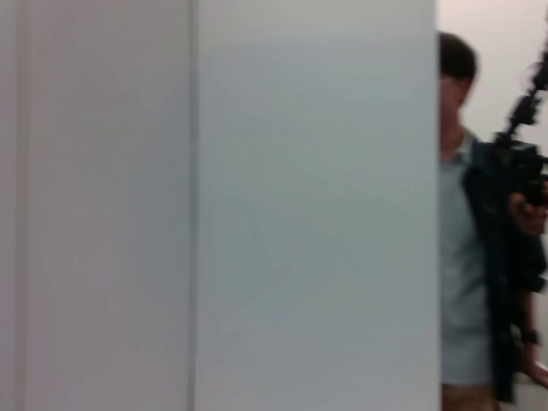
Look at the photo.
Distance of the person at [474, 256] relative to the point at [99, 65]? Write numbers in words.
One hundred four centimetres

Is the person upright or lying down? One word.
Upright

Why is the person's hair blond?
The person's hair isn't blond; it is dark.

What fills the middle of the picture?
It is a large, flat, pale panel.

